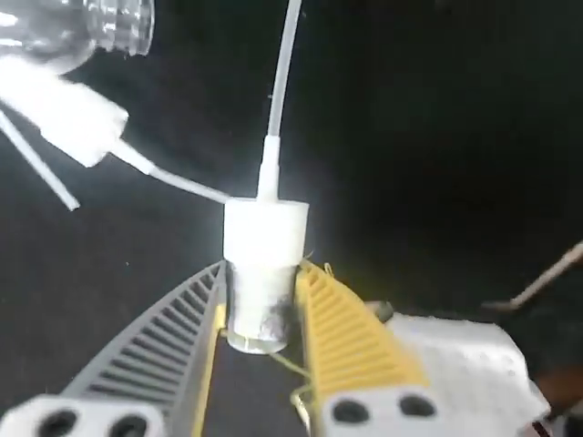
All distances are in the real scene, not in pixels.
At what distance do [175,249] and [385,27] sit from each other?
121 millimetres

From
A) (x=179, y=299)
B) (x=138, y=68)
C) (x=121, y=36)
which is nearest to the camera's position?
(x=179, y=299)

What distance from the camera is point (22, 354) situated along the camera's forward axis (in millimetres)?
206

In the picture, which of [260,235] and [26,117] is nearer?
[260,235]

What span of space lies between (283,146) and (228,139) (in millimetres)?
22

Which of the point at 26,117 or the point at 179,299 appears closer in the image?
the point at 179,299

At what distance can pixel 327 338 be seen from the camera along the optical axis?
0.10 m

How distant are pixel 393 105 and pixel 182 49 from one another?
8.0cm

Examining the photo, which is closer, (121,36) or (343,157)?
(121,36)

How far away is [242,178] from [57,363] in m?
0.14

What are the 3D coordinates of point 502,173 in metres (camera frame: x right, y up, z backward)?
(0.087, 0.015, -0.163)

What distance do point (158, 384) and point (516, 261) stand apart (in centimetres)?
15.7

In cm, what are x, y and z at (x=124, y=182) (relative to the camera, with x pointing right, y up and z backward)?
(-6.4, 1.2, -16.9)

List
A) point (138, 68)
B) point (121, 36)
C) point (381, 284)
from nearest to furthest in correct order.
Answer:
point (121, 36) → point (138, 68) → point (381, 284)

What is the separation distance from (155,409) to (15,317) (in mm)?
164

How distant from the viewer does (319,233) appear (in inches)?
6.91

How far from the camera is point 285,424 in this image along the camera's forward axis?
0.709 feet

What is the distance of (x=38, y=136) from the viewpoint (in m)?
0.16

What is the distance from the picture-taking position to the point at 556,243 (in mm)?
173

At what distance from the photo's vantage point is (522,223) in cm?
17.0

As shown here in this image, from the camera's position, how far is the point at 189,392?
83 millimetres

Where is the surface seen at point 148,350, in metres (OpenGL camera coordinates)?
(-0.028, -0.029, -0.089)

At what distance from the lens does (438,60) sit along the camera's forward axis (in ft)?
0.49
